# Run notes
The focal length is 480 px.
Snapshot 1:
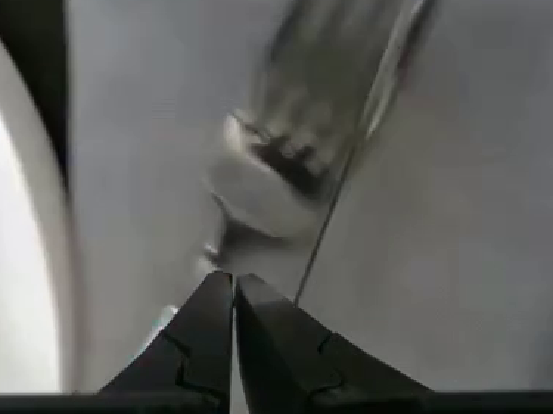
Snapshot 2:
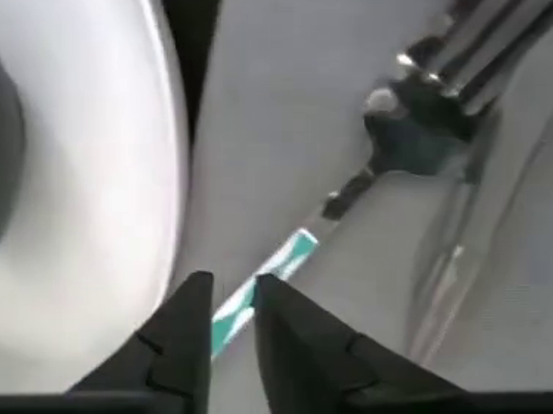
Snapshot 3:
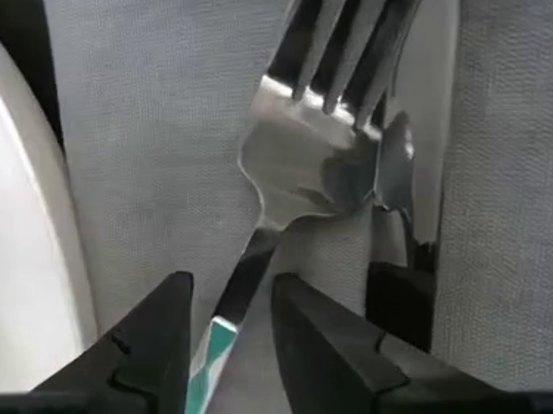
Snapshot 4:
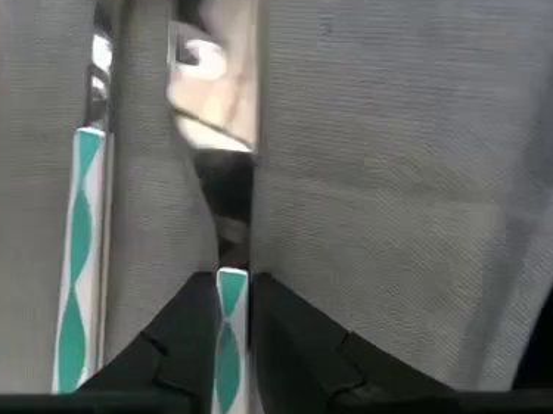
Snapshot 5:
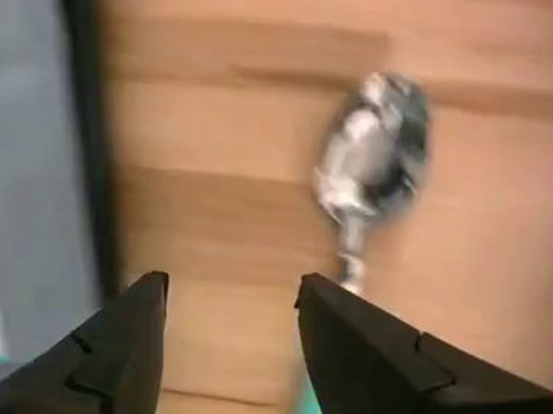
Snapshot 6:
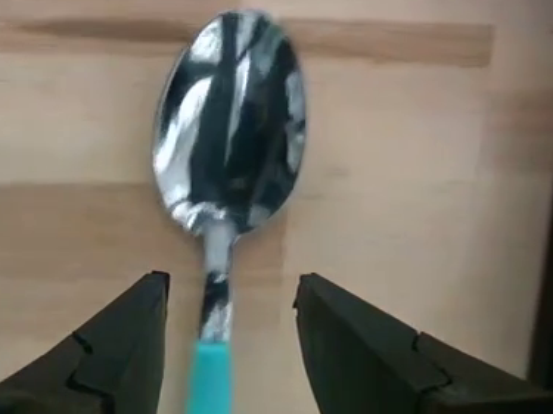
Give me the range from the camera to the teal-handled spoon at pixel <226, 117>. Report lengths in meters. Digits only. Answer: 0.114
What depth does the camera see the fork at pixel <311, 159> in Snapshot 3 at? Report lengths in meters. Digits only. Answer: 0.102
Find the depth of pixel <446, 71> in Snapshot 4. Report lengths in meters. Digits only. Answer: 0.082
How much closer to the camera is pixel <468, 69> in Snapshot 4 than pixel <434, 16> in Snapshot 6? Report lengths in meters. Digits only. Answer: 0.056
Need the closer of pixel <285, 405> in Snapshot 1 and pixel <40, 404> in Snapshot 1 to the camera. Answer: pixel <40, 404> in Snapshot 1
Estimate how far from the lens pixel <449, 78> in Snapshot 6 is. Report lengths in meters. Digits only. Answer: 0.142
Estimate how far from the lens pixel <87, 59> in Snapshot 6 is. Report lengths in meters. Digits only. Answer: 0.117
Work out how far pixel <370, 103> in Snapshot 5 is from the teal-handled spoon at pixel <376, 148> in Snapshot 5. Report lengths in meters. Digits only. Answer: 0.016
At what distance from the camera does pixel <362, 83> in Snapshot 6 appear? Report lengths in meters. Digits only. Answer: 0.136
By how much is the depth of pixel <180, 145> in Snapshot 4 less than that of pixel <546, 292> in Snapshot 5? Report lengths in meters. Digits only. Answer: 0.113
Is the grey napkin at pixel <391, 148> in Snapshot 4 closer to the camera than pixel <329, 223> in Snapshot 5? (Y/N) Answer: Y
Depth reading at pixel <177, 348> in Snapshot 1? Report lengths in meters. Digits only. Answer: 0.068
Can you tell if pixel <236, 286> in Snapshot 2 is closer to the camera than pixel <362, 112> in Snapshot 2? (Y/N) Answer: N
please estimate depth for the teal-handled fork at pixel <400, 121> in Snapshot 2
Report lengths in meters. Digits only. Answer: 0.123
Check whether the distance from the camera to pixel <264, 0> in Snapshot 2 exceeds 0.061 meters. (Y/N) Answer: Y
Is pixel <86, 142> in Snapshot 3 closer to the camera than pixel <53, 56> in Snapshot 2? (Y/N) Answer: Y
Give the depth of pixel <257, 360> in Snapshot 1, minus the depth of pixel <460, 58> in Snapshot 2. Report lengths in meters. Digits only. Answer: -0.029
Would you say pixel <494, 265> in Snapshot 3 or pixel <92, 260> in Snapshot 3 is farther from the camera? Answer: pixel <92, 260> in Snapshot 3
